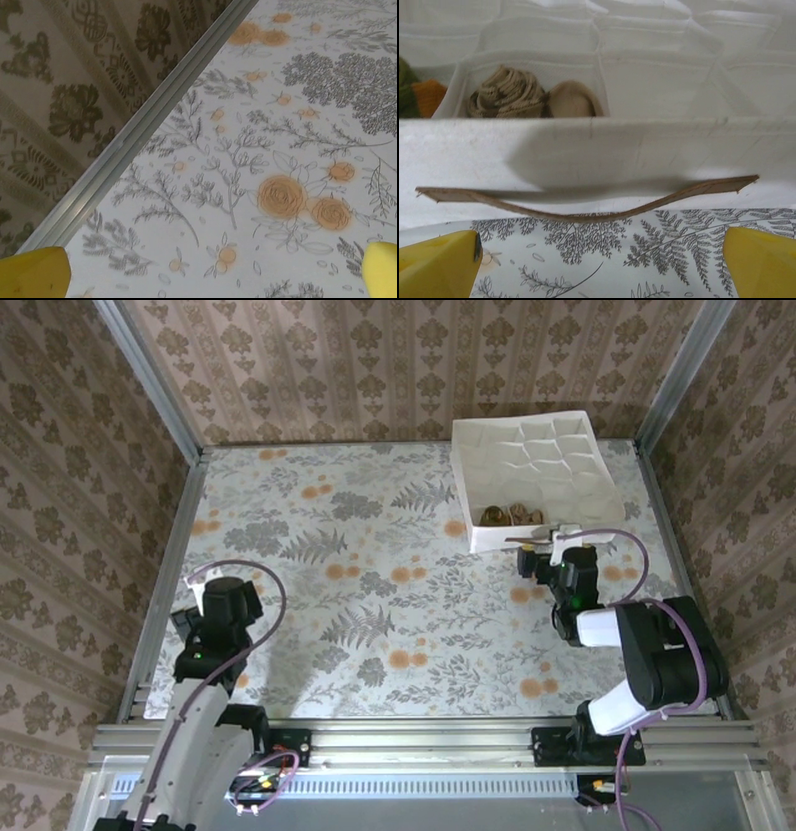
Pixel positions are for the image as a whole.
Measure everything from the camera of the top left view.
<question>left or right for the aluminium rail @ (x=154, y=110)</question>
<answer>Left.</answer>
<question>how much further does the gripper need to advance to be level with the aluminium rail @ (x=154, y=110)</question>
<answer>Roughly 0.242 m.</answer>
